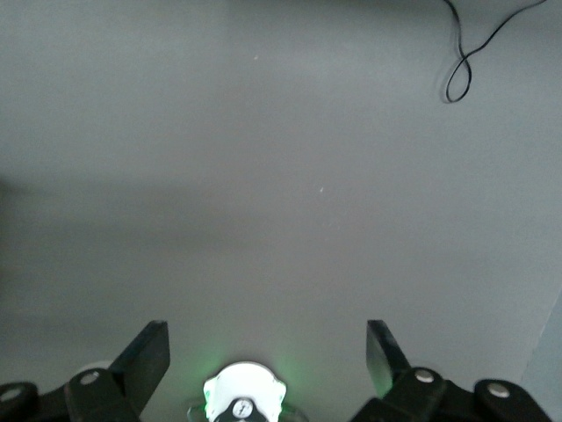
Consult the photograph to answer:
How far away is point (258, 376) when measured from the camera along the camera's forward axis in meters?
0.754

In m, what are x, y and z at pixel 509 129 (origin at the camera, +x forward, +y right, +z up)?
(0.623, 0.419, 0.153)

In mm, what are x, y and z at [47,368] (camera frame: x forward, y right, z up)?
(756, -529, -351)

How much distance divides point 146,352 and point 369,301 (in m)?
0.667

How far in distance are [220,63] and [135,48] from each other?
0.459 feet

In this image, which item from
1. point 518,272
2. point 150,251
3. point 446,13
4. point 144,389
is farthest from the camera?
point 518,272

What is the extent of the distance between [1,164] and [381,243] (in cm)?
72.7

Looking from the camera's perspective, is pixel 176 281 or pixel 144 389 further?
pixel 176 281

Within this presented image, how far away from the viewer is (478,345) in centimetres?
78.8

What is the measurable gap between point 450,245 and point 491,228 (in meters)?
0.087

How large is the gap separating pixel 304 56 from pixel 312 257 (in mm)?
374

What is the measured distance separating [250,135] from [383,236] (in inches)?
12.90

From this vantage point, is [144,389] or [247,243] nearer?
[144,389]

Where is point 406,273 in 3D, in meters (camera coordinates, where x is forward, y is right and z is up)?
(0.716, 0.259, -0.130)

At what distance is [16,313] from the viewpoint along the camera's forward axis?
706mm

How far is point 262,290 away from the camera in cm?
71.4

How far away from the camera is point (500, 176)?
0.653m

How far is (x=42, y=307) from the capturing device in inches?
27.70

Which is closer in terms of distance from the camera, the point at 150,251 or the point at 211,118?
the point at 211,118

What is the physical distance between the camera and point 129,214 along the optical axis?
646mm

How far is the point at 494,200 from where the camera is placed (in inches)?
26.31

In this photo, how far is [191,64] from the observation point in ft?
1.853

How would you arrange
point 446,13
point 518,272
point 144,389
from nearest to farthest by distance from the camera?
point 144,389 < point 446,13 < point 518,272
